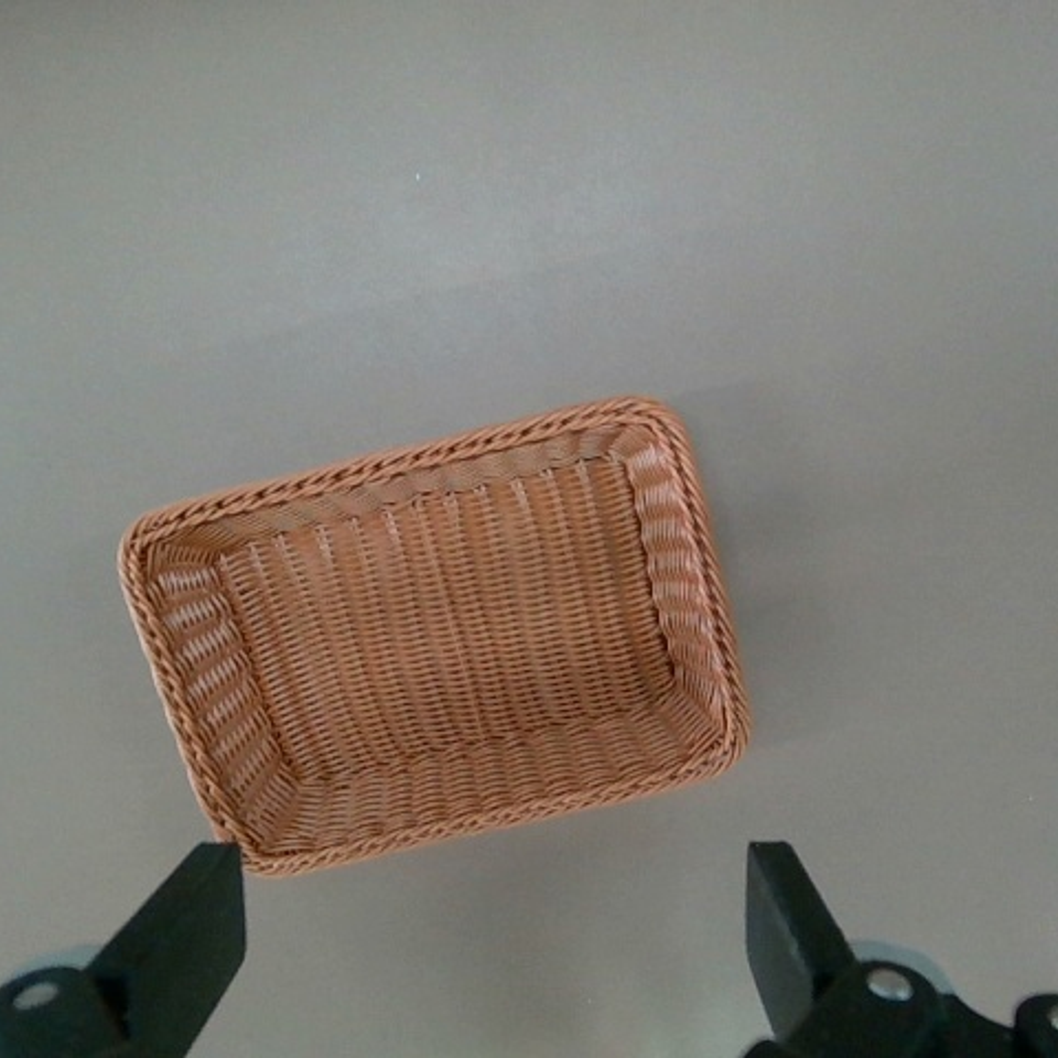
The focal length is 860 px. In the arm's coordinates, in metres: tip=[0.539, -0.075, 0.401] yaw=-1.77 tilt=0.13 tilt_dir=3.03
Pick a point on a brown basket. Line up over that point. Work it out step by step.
Brown basket: at (463, 633)
Where the gripper would land: (527, 501)
Offset right in the picture ≈ -0.044 m
Offset up in the picture ≈ -0.089 m
Picture right, in the arm's axes = (cos(yaw), sin(yaw)) = (cos(-1.77), sin(-1.77)) = (-0.198, -0.980)
Picture up, in the arm's axes = (-sin(yaw), cos(yaw)) = (0.980, -0.198)
Move = offset right · picture right + offset up · picture up = -0.044 · (-0.198, -0.980) + (-0.089) · (0.980, -0.198) = (-0.079, 0.061) m
Goal = tip + move = (0.539, -0.075) + (-0.079, 0.061) = (0.460, -0.014) m
Length of the move = √((-0.079)² + 0.061²) = 0.100 m
Lined up before moving (within 0.02 m)? 0.100 ≥ 0.02, so no
